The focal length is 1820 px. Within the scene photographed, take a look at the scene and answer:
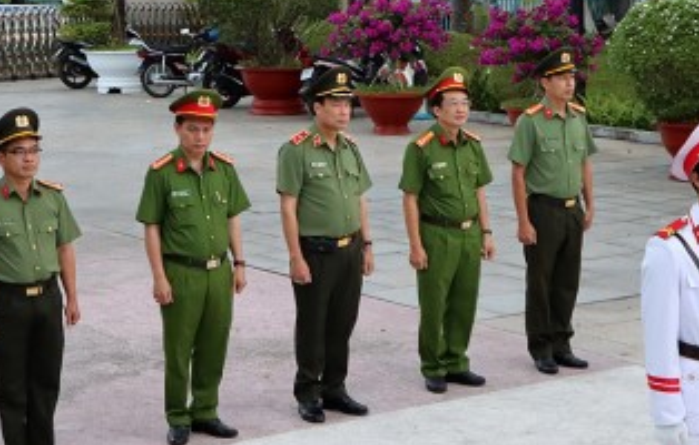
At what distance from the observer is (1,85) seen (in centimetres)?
2834

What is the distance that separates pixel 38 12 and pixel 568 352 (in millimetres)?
21088

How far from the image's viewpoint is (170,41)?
87.6ft

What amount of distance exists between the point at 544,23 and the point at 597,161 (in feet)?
7.27

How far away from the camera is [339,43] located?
21.3 meters

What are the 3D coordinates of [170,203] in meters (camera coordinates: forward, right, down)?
(8.30, -0.81, -0.09)

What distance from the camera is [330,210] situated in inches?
344

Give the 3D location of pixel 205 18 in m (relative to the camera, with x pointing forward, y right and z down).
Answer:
(24.54, -1.92, -2.73)

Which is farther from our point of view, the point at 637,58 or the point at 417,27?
the point at 417,27

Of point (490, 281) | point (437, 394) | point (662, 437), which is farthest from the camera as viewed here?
point (490, 281)

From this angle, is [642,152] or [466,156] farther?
[642,152]

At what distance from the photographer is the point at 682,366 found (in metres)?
5.74

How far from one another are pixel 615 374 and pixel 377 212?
19.6 feet

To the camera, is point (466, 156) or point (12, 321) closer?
point (12, 321)

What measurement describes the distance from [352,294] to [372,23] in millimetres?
12282

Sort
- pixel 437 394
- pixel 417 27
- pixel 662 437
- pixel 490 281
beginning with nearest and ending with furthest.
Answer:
pixel 662 437 < pixel 437 394 < pixel 490 281 < pixel 417 27

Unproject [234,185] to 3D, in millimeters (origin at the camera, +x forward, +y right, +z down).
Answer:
(8508, -532, -171)

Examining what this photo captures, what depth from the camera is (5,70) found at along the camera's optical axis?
95.5 feet

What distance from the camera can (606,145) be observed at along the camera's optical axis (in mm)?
19667

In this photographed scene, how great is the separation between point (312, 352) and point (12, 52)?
21.2 metres

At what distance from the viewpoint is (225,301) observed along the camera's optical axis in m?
8.45

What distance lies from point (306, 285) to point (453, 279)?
0.93m

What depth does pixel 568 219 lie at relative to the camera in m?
9.66
